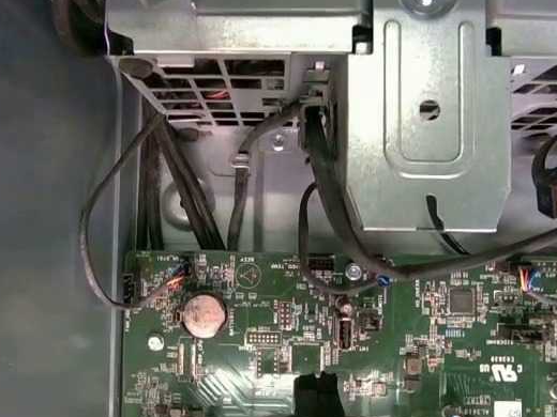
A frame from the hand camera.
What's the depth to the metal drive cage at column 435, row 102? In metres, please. 0.126 meters
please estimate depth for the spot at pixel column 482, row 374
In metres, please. 0.199 meters
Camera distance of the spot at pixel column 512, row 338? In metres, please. 0.197 meters
